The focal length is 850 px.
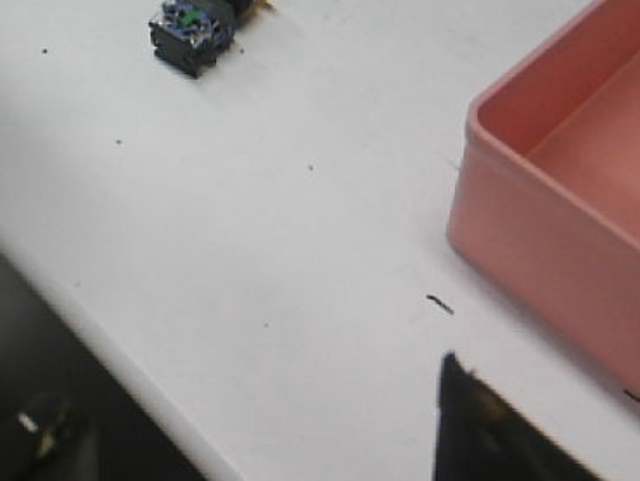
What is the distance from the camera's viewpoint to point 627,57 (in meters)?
0.502

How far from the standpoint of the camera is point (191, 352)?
40.6cm

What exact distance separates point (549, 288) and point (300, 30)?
0.721 feet

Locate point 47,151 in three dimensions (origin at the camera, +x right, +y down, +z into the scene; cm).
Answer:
(-14.9, -4.9, 45.5)

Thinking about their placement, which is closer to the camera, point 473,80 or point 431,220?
point 431,220

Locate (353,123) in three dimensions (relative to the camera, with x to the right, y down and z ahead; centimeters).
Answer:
(1.9, -6.6, 48.3)

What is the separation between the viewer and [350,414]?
0.400 m

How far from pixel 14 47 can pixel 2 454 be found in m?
0.444

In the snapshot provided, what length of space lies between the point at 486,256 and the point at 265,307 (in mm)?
111

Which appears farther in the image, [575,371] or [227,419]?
[575,371]

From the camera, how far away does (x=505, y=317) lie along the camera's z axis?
43.0 cm

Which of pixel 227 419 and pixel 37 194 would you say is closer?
pixel 227 419

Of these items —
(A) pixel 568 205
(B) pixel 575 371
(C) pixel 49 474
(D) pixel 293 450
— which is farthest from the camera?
(B) pixel 575 371

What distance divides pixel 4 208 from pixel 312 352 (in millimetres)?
178

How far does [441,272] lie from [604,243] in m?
0.107

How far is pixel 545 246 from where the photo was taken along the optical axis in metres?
0.377

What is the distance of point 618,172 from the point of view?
0.472 m

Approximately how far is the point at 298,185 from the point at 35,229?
0.461 feet

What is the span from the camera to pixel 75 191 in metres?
0.444

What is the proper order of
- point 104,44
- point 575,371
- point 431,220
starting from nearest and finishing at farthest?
1. point 575,371
2. point 431,220
3. point 104,44

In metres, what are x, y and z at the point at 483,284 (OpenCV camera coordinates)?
(0.081, 0.022, 0.438)

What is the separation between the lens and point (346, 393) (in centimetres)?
40.4

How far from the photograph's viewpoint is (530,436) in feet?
0.319
